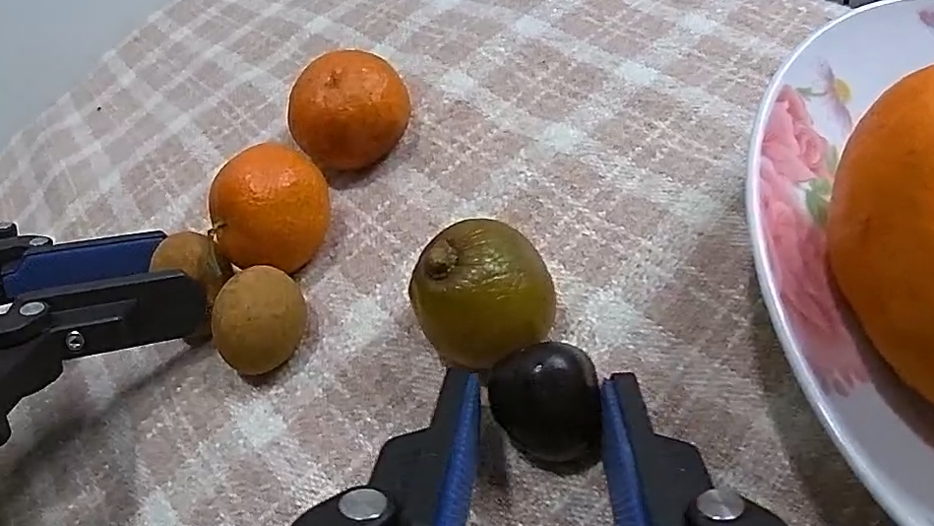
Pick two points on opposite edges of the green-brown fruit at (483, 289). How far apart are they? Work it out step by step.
Actual size ≈ 3.0 cm
Endpoints: (418, 323), (541, 259)
Apparent size = √((541 - 418)² + (323 - 259)²) = 139 px
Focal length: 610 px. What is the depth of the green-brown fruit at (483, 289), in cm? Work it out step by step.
Distance from the camera = focal length × actual size / apparent size = 610 × 3.0 / 139 = 13.2 cm
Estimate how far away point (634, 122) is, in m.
0.178
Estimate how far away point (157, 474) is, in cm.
12.8
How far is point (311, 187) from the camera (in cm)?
15.8
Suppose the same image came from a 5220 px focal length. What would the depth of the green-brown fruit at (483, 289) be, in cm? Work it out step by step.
Distance from the camera = focal length × actual size / apparent size = 5220 × 3.0 / 139 = 112.7 cm
